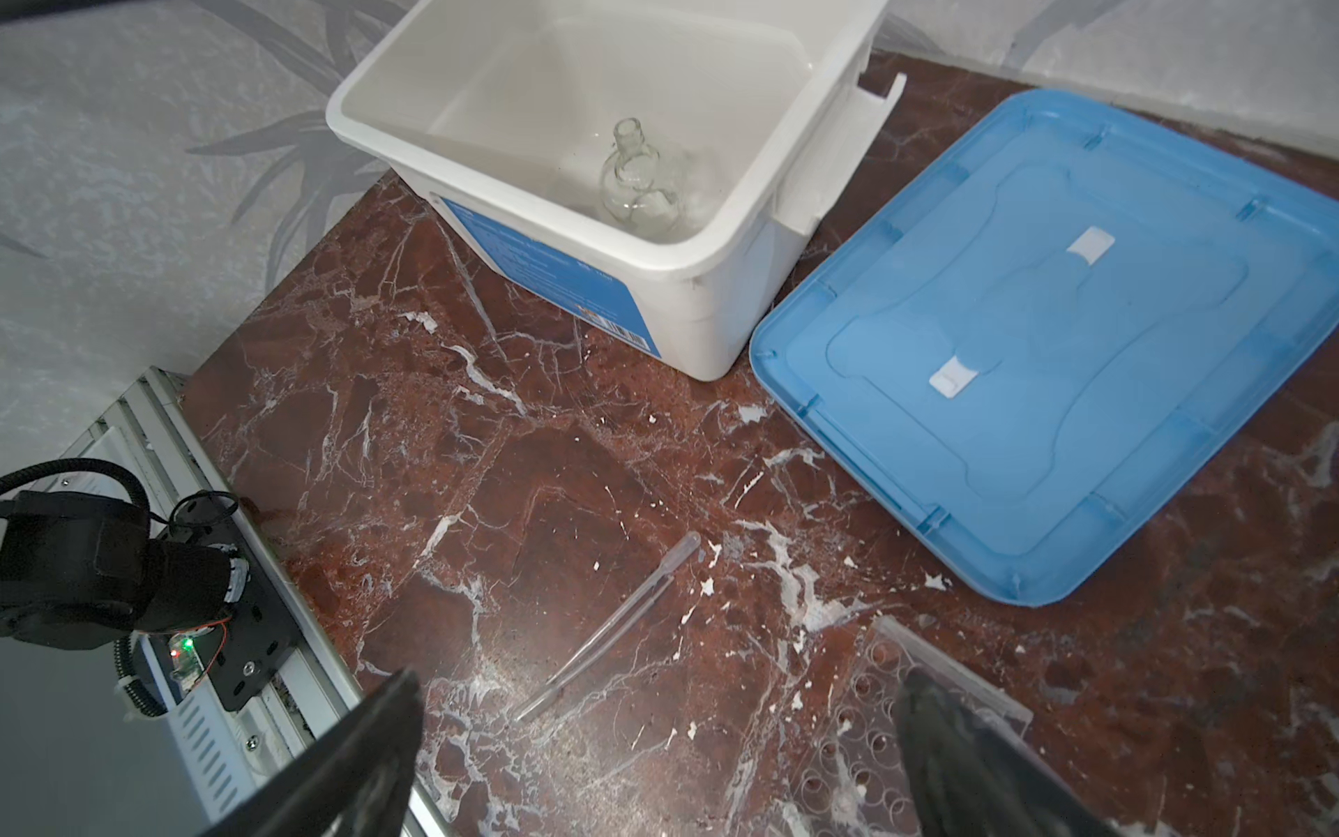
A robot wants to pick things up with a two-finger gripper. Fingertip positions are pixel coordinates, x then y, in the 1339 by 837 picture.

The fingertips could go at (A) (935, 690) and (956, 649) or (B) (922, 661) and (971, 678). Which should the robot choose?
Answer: A

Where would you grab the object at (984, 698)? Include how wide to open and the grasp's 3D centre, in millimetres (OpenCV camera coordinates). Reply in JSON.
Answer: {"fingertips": [[927, 689], [954, 642]], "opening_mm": 30, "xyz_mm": [166, 131, 270]}

